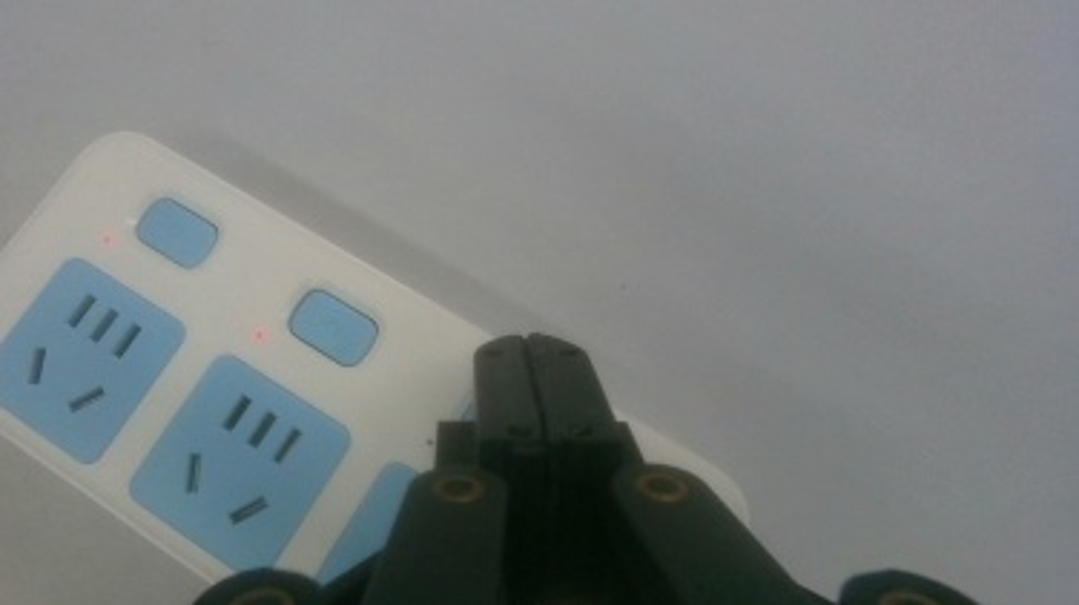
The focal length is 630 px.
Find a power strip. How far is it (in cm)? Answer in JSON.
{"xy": [228, 379], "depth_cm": 12.8}
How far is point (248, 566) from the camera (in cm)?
12.0
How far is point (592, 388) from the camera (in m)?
0.09
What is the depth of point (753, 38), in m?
0.17
